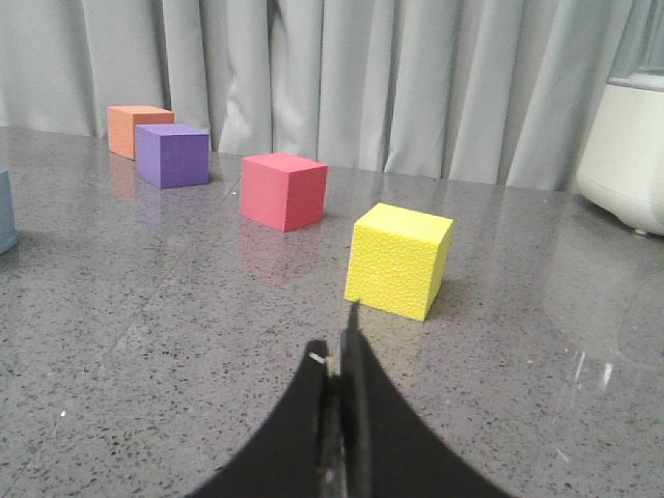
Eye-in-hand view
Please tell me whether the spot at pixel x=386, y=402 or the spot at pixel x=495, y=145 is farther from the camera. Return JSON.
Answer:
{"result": "spot at pixel x=495, y=145"}
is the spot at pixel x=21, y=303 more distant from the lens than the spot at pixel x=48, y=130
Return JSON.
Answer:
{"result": false}
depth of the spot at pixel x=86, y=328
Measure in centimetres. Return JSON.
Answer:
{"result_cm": 30.4}
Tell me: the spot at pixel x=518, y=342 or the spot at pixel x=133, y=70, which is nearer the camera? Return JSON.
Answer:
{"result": "spot at pixel x=518, y=342"}
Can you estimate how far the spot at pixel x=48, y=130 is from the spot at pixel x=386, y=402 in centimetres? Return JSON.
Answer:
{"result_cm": 82.8}
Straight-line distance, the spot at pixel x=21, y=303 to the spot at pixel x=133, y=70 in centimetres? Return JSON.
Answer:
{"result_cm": 49.7}
